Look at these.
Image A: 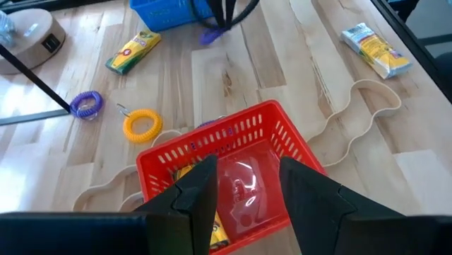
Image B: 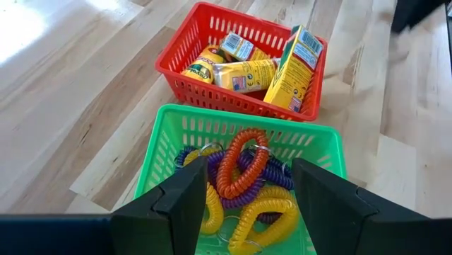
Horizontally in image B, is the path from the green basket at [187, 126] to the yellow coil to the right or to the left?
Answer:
right
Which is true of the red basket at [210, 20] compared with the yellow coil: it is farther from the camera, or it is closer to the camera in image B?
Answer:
farther
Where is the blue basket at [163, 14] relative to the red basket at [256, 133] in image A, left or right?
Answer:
left
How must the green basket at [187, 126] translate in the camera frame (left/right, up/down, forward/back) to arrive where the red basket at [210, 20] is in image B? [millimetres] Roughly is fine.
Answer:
right by 16, up by 125, forward by 65
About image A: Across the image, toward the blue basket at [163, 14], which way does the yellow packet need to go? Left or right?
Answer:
left
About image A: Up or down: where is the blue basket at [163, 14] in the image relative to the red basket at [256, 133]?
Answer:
up
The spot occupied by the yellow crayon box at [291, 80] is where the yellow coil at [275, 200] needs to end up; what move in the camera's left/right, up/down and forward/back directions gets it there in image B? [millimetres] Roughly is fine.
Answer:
right by 25, up by 102, forward by 47
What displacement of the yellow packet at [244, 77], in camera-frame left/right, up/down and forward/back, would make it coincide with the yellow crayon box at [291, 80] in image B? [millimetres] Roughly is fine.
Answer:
right by 47, down by 3, forward by 1
